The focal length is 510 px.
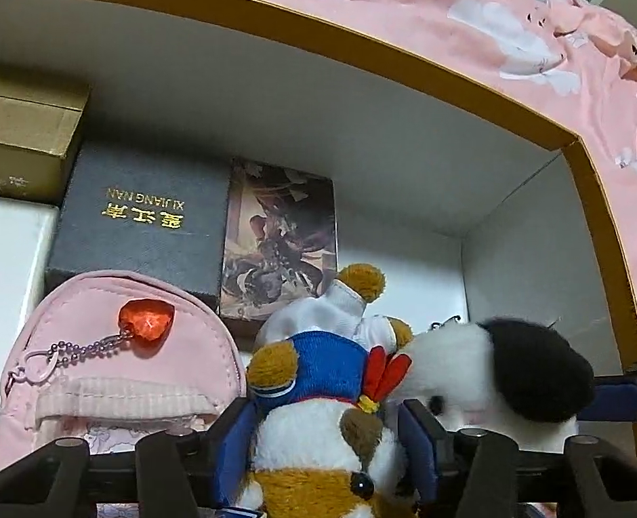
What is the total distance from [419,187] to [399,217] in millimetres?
30

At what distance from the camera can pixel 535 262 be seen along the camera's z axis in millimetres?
252

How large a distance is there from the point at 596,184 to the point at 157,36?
211 mm

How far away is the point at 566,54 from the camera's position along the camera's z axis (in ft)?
2.220

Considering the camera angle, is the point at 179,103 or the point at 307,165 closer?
the point at 179,103

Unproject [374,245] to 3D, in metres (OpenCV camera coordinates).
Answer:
(0.032, -0.008, 0.287)

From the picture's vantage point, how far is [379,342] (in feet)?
0.586

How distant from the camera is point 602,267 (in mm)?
209

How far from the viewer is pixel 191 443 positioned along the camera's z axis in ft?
0.325

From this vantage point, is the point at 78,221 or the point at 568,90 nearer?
the point at 78,221

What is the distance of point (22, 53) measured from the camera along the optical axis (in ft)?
0.587

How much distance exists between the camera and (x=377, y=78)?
0.691 feet

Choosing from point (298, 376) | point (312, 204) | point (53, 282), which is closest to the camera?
point (298, 376)

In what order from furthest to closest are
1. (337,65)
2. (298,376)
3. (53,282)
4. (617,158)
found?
(617,158) > (337,65) > (53,282) > (298,376)

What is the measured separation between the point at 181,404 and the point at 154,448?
59 millimetres

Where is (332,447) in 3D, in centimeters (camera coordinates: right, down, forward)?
(0.3, 4.9, 12.5)

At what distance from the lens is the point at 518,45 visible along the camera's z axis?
0.566 m

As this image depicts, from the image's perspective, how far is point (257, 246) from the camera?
23.0 centimetres

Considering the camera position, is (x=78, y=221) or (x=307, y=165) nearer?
(x=78, y=221)

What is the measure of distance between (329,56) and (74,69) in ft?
0.361

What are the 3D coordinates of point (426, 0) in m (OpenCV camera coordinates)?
(0.112, -0.276, 0.480)

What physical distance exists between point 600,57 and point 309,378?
3.059ft

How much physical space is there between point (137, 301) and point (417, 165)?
160 mm
